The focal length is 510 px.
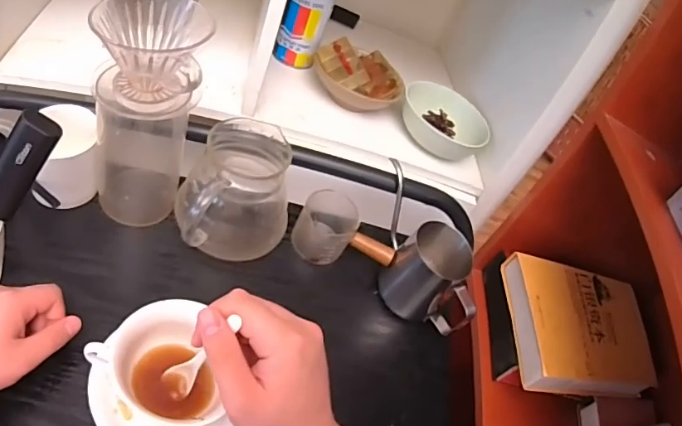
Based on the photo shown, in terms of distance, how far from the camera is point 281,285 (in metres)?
0.518

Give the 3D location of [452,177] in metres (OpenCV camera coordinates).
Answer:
(0.157, -0.052, 0.699)

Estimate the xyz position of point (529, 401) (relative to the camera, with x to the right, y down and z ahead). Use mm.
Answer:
(265, 230, 616)

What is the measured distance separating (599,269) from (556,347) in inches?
8.60

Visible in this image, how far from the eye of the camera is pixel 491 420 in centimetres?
58.6

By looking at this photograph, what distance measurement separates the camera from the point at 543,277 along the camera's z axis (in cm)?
63.4

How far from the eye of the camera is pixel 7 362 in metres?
0.303

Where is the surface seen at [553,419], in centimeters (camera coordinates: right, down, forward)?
(30.9, 25.6, 61.6)

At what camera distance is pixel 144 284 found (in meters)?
0.473

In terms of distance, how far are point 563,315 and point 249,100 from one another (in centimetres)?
47.8

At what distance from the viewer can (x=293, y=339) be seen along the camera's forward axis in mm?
308

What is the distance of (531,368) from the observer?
56.8 centimetres

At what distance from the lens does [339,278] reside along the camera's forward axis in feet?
1.782

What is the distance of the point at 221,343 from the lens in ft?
0.987
